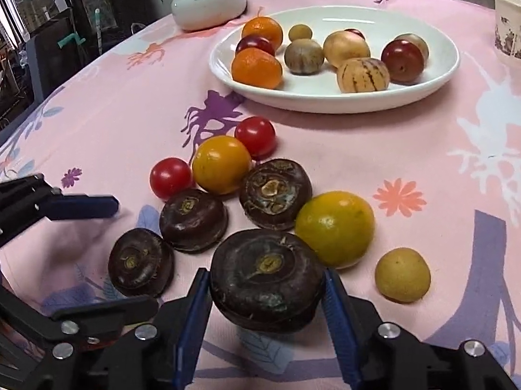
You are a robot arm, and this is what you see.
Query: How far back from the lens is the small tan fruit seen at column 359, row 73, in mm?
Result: Looks like 196 mm.
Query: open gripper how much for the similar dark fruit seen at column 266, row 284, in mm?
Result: Probably around 44 mm.
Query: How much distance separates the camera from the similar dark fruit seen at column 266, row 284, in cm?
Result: The camera is 10.6 cm from the similar dark fruit seen at column 266, row 284.
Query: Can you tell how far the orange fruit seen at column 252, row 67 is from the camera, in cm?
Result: It's roughly 22.9 cm from the lens.
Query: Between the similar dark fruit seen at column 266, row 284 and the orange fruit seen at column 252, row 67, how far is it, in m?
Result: approx 0.188 m
